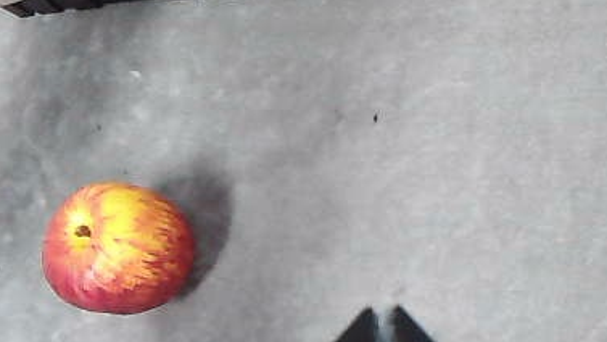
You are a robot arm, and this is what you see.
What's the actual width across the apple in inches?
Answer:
3.1 inches
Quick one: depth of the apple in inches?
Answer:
14.9 inches
